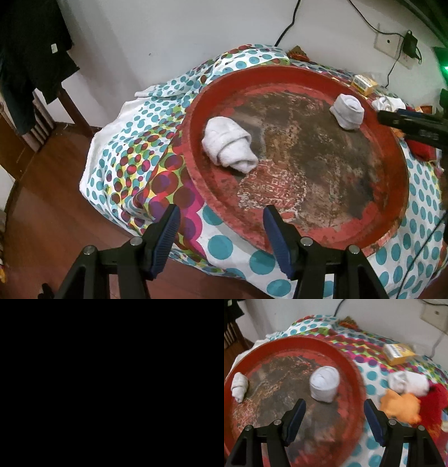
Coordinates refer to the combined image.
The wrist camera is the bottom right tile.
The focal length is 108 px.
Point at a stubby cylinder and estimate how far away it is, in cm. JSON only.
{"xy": [324, 384], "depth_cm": 16.1}
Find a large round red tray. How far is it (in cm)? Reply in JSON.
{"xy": [350, 376], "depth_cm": 20.0}
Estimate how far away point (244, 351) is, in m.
0.801
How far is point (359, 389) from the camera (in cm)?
16.8
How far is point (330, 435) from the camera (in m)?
0.150
